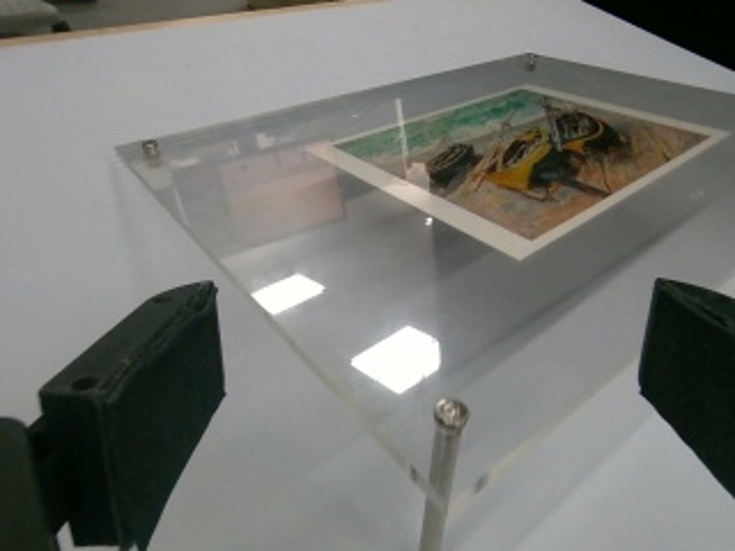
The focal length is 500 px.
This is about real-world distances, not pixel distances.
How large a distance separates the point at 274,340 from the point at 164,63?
242mm

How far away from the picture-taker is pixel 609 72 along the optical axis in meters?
0.357

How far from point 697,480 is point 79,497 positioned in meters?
0.197

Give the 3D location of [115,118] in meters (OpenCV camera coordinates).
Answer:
(-0.144, -0.090, 0.287)

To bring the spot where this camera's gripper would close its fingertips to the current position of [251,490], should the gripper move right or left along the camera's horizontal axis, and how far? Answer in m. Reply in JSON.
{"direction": "left", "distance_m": 0.048}

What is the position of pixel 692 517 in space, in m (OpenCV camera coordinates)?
(0.111, 0.083, 0.166)

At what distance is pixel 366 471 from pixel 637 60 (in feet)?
1.510

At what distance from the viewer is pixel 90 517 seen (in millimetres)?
63

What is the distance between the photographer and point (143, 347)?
69 mm

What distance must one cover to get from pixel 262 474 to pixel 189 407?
0.306 ft

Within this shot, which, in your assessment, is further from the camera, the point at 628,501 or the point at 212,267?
the point at 212,267

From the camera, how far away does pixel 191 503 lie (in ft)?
0.503

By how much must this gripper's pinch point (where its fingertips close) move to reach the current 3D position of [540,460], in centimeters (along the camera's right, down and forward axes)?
(5.0, 5.8, 6.2)

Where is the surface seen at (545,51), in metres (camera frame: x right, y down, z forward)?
(0.158, -0.198, 0.437)

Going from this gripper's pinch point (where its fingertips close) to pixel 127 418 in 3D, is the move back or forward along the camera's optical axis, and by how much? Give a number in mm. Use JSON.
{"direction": "back", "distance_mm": 50}

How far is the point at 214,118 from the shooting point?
299 mm

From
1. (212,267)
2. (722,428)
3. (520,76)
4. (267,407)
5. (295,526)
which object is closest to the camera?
(722,428)

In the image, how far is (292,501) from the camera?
0.157m

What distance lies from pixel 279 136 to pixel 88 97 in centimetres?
12.4

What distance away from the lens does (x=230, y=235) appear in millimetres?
199

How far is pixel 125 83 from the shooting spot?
12.35 inches

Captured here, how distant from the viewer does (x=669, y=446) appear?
0.184 m

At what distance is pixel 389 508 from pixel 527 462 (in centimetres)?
5.2

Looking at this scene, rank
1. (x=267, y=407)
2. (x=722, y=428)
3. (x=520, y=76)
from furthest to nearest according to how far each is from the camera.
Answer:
(x=520, y=76)
(x=267, y=407)
(x=722, y=428)

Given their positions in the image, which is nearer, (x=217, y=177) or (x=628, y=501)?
(x=628, y=501)

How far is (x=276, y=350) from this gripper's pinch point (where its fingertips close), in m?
0.096

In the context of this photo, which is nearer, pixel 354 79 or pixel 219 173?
pixel 219 173
